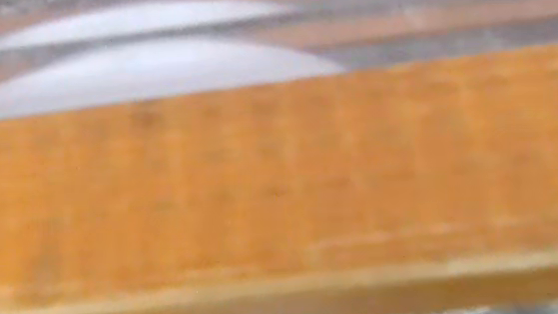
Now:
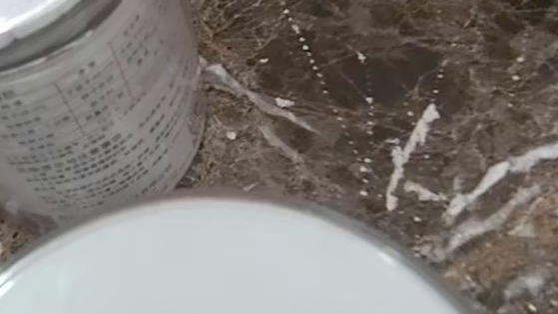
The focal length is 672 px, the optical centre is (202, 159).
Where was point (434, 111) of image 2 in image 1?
out of view
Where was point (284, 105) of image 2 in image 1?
out of view
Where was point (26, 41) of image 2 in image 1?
out of view
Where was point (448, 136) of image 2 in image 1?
out of view
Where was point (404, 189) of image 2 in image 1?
out of view
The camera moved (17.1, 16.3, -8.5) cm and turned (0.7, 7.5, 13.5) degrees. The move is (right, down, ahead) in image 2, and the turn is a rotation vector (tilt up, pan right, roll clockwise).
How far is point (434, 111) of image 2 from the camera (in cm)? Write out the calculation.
Same point in image 1: out of view, so can't triangulate
Depth ≈ 21.5 cm
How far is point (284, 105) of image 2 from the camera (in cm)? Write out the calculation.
Same point in image 1: out of view, so can't triangulate
Depth ≈ 22.2 cm
